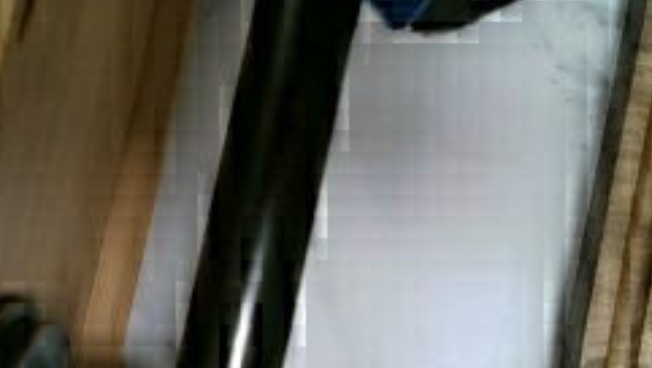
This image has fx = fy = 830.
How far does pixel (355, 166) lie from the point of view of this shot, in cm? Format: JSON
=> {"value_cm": 26.1}
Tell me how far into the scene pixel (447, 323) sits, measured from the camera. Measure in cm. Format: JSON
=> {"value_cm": 25.4}
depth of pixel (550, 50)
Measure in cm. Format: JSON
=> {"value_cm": 26.7}
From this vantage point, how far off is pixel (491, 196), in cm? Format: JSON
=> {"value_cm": 26.1}
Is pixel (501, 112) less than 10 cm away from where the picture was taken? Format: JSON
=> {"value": false}
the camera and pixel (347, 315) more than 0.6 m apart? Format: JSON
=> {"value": false}
